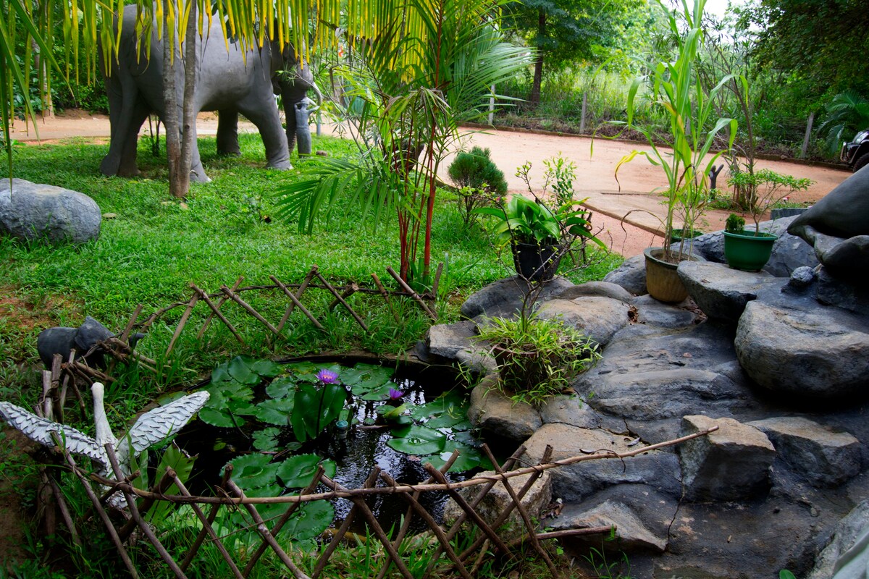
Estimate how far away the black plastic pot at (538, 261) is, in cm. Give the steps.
Opposite edges: (513, 260), (559, 260)
Physical size ~ 30.2 cm
Size in the image = 559 - 513 = 46 px
Focal length ~ 660 px
Distance from the camera = focal length * physical size / size in the image = 660 * 30.2 / 46 = 433.3 cm
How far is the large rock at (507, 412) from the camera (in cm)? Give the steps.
Opposite edges: (472, 391), (532, 433)
Physical size ~ 34.6 cm
Size in the image = sqrt((532 - 472)**2 + (433 - 391)**2) = 73 px
Distance from the camera = focal length * physical size / size in the image = 660 * 34.6 / 73 = 312.8 cm
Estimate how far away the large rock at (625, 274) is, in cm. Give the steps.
Opposite edges: (602, 279), (646, 279)
Physical size ~ 30.1 cm
Size in the image = 646 - 602 = 44 px
Distance from the camera = focal length * physical size / size in the image = 660 * 30.1 / 44 = 451.5 cm
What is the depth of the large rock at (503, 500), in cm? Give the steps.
Opposite edges: (445, 503), (549, 503)
Physical size ~ 37.4 cm
Size in the image = 549 - 445 = 104 px
Distance from the camera = focal length * physical size / size in the image = 660 * 37.4 / 104 = 237.3 cm
